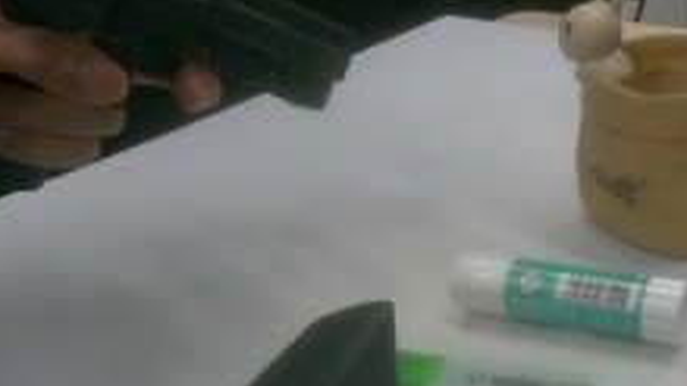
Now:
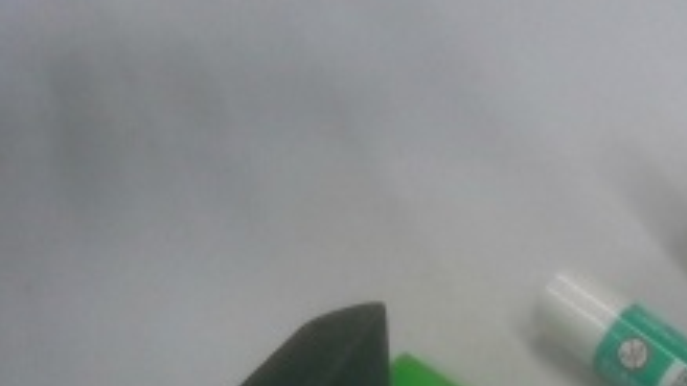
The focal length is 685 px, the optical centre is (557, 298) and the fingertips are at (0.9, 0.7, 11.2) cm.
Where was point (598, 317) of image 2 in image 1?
[496, 273]
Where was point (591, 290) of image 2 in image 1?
[486, 259]
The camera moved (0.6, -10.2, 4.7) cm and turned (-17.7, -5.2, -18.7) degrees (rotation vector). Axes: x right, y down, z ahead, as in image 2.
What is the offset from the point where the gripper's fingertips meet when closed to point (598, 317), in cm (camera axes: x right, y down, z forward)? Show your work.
In image 1: (496, 273)
Lens distortion: small
Without the rotation = (496, 273) rotated by (17.7, 5.2, 18.7) degrees = (604, 46)
Shift in y = 46 - 317 = -271 px
Pixels from centre = 46 - 298 = -252 px
Depth = (focal length × move down - pixels from centre × move ahead) / shift = (685 × (-10.2) - (-252) × 4.7) / (-271) = (-6987 - (-1184.4)) / (-271) = -5802.6 / (-271) = 21.4 cm
Right of the camera = (x - centre x) × depth / focal length = (598 - 557) × 21.4 / 685 = 1.3 cm
Down from the camera = (y - centre y) × depth / focal length = (317 - 298) × 21.4 / 685 = 0.6 cm
Offset = (right, down, depth) - fingertips = (1.3, 0.6, 21.4) - (0.9, 0.7, 11.2) = (0.4, -0.1, 10.2) cm
If I closed now, would that point be between the fingertips? no
